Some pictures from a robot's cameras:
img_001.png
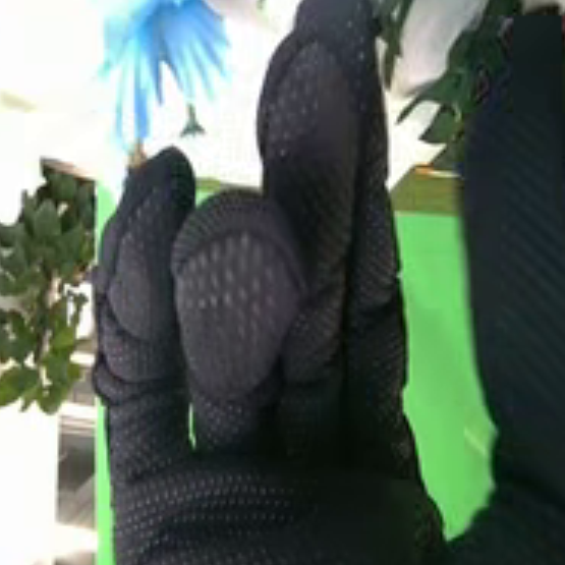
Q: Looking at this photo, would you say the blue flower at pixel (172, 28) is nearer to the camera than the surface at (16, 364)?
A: Yes
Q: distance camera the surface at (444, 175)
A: About 0.23 m
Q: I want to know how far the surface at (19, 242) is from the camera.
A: About 2.37 m
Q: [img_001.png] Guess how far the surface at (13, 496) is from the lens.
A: About 2.80 m
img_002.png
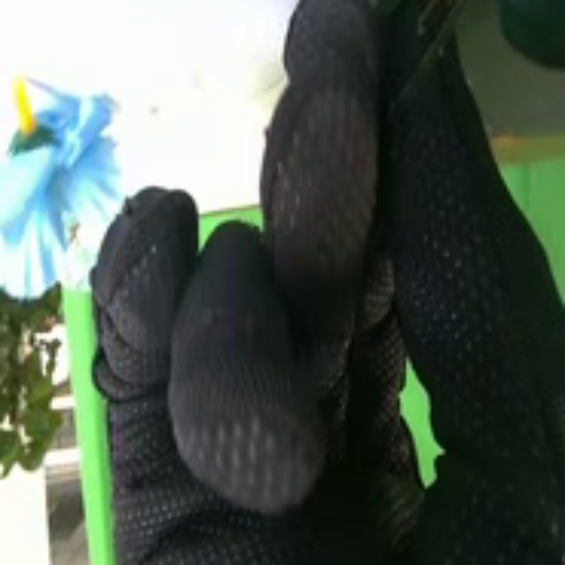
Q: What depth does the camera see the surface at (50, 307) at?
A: About 2.56 m
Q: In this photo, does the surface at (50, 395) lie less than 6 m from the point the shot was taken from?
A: Yes
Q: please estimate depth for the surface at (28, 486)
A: About 2.97 m
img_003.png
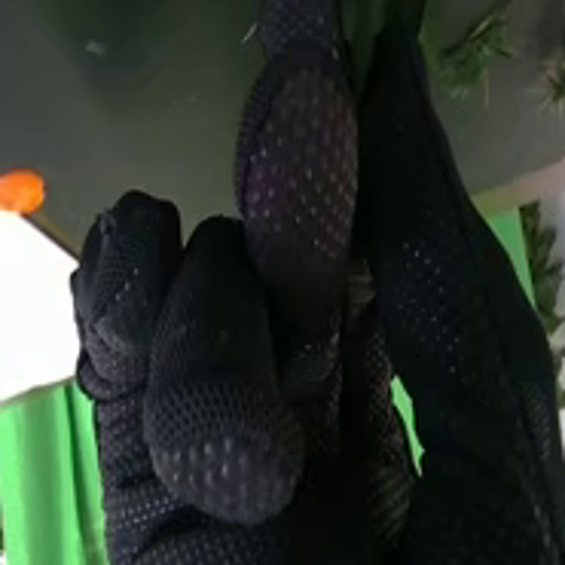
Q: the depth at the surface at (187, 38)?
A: About 0.09 m
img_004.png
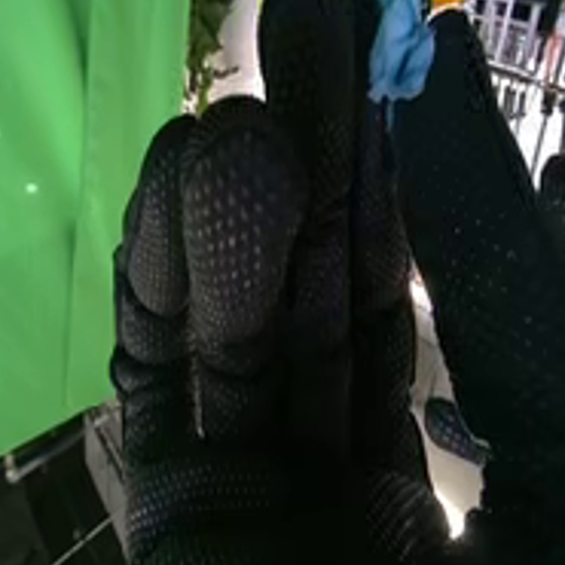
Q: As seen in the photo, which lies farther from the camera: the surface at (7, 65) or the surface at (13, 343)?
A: The surface at (13, 343)
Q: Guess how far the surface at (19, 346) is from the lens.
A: About 1.09 m
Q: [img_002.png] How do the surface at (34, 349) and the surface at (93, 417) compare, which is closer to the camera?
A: The surface at (93, 417)
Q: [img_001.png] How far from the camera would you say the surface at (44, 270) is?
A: About 2.52 m
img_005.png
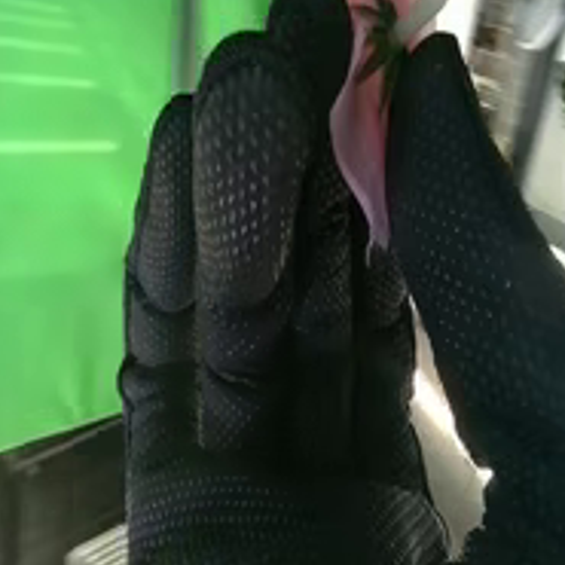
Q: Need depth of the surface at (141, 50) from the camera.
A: About 0.96 m
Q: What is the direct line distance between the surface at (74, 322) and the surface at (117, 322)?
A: About 0.13 m
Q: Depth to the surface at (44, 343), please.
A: About 1.00 m
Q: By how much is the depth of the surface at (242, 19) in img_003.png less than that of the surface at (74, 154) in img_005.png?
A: 0.82 m
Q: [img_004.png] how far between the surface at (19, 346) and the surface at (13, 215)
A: About 0.25 m
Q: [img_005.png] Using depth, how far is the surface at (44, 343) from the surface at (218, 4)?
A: About 0.78 m
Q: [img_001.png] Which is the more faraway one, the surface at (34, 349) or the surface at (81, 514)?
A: The surface at (81, 514)
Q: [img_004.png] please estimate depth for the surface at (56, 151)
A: About 1.04 m
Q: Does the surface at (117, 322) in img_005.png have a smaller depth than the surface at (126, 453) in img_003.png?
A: No
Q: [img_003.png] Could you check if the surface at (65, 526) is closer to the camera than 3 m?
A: Yes
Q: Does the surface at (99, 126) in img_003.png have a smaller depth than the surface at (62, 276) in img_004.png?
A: Yes
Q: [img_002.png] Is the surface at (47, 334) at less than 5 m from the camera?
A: Yes
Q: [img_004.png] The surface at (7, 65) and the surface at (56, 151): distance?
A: About 0.18 m
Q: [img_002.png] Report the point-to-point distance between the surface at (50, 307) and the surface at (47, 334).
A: About 0.24 m
